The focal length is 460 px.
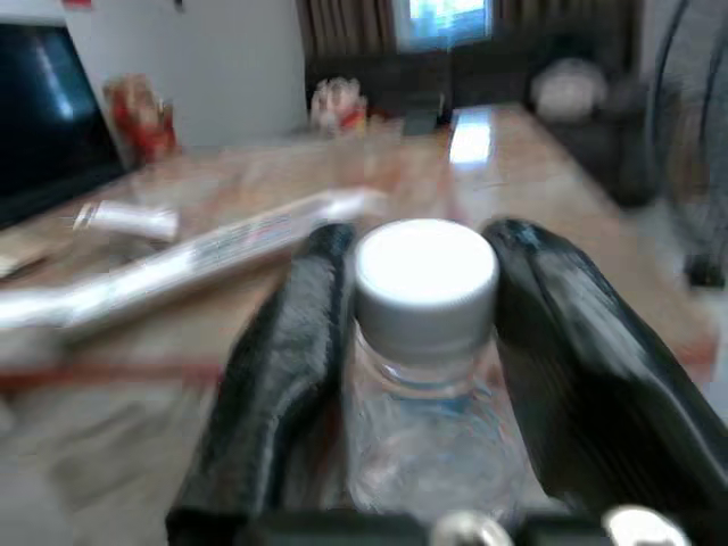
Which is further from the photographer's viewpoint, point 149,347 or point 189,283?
point 189,283

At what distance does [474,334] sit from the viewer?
0.08 m

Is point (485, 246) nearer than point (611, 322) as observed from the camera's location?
No

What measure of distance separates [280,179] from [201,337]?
43.7 centimetres

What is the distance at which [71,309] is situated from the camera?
32.5cm

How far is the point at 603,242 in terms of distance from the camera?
332 millimetres

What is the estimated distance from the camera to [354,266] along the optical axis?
0.08 m

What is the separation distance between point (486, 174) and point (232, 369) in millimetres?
518

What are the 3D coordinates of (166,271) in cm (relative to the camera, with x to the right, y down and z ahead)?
(-14.6, 0.2, 35.0)

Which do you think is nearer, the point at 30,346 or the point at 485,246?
the point at 485,246

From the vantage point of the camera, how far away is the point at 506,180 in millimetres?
509

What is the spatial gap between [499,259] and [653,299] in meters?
0.24

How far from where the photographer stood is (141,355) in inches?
12.31

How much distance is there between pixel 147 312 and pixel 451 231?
331mm

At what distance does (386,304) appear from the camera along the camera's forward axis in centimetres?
7.9

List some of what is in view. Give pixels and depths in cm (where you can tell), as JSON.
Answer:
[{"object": "clear plastic bottle", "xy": [422, 374]}, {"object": "white cap", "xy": [424, 271], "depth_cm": 8.2}]

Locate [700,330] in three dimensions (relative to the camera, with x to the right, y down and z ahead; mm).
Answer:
(180, 33, 242)

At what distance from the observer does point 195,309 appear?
0.35 meters
